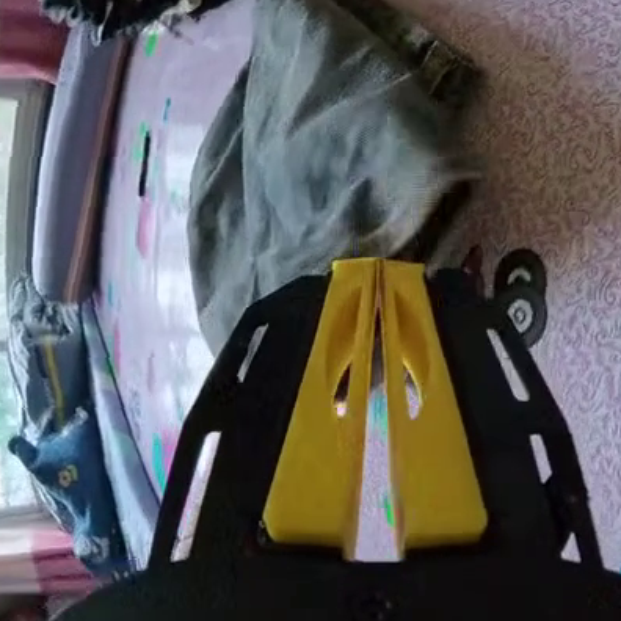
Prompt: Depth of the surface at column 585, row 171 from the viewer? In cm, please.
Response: About 19.3 cm

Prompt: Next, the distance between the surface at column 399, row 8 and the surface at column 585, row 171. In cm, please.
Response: About 21.6 cm

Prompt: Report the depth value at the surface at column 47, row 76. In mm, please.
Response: About 1489 mm

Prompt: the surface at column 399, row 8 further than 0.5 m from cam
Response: No

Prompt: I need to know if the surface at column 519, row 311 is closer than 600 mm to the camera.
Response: Yes

